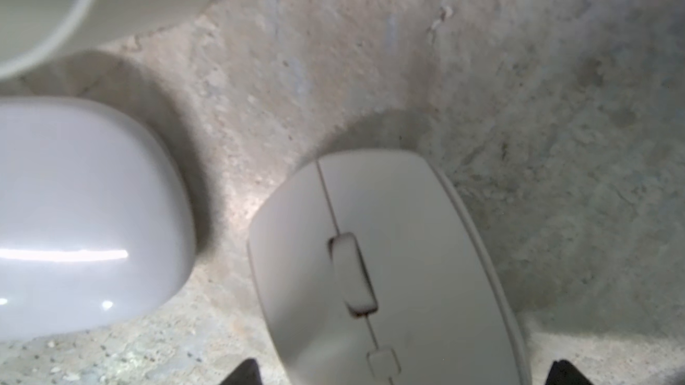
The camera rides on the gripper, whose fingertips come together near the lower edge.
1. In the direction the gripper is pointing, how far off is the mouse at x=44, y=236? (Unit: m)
0.007 m
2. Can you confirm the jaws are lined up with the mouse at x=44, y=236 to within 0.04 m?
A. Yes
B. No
B
